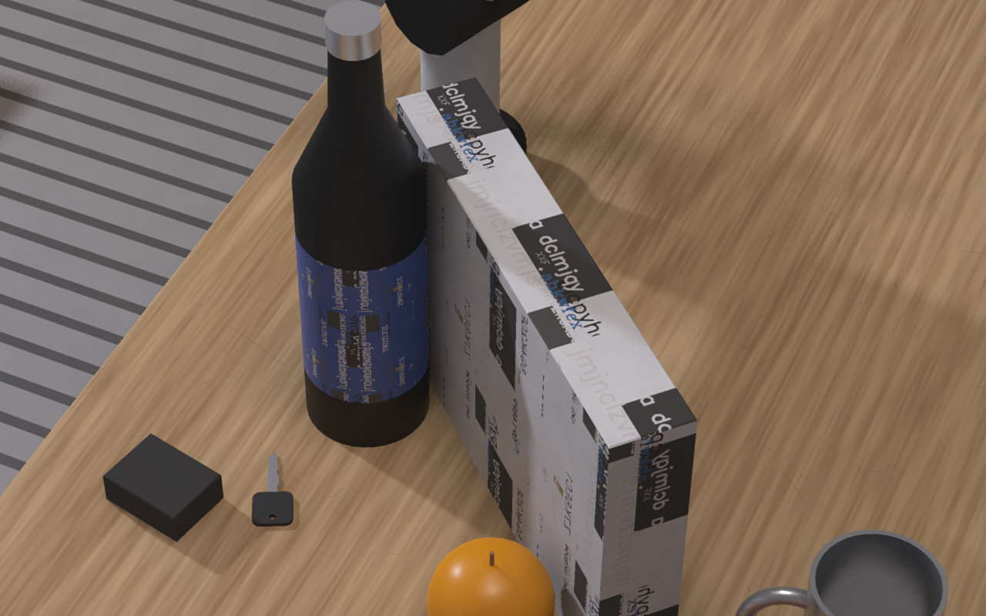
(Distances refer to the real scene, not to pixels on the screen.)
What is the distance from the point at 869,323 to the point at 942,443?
108 mm

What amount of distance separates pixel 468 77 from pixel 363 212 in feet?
0.780

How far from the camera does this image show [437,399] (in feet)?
5.020

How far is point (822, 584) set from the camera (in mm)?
1345

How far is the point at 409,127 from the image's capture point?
1422 millimetres

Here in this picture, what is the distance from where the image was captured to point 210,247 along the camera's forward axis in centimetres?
162.3

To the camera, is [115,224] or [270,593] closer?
[270,593]

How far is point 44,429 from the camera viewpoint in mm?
2636

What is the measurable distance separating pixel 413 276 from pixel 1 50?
5.829ft

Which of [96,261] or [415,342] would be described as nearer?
[415,342]

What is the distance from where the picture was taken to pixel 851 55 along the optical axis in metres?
1.767

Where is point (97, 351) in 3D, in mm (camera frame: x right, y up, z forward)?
(-433, -48, 2717)

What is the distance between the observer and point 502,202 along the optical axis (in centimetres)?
136.8

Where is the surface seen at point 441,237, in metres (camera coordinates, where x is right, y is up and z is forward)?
(-0.029, 0.040, 1.422)

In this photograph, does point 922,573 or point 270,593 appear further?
point 270,593

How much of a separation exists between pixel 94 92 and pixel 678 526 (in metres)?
1.846

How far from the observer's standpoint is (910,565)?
1.338 m
